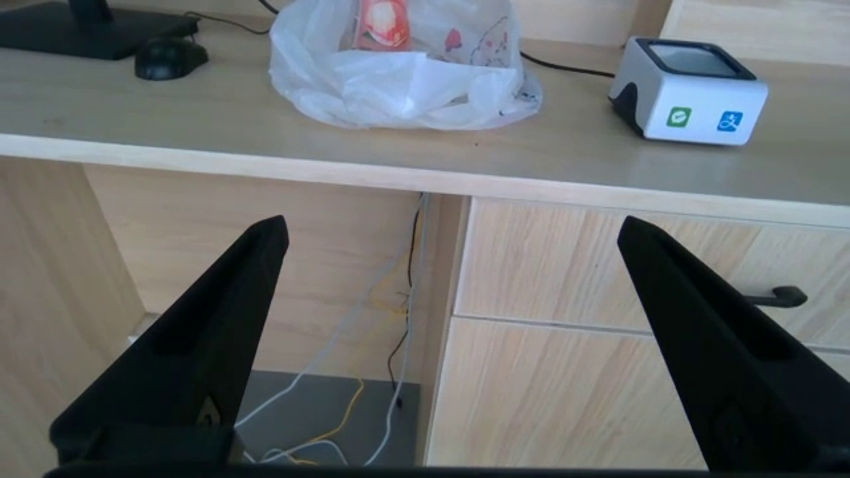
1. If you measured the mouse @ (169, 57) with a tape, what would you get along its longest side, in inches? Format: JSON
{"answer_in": 2.8}
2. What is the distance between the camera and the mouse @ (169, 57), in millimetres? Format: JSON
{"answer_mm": 430}
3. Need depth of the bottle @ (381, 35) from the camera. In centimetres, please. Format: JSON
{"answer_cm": 43.4}
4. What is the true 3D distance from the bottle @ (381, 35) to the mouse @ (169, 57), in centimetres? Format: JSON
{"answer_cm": 21.5}
